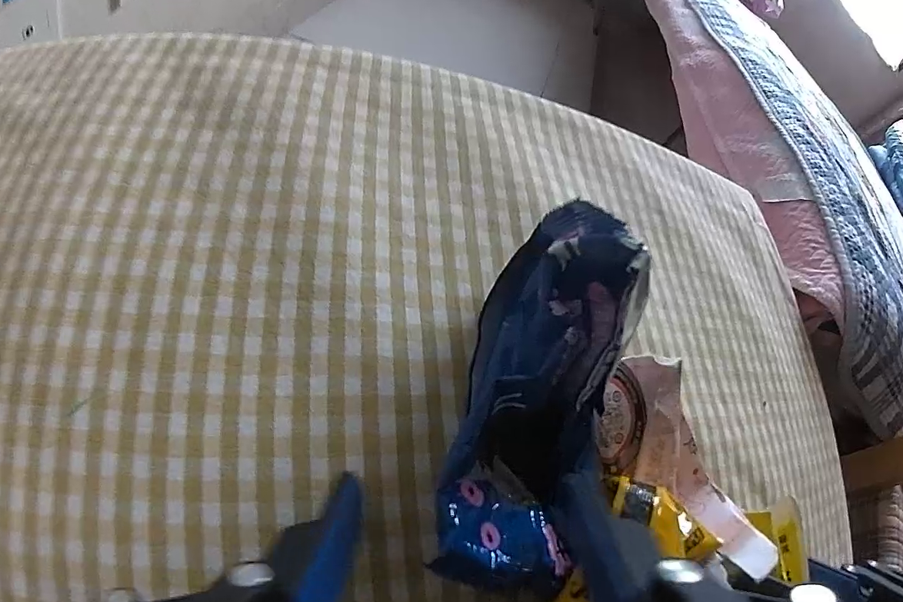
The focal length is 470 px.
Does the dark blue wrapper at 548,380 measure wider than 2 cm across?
yes
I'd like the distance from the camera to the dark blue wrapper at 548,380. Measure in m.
0.123 m
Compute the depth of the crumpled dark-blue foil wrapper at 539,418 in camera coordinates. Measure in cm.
12.7 cm
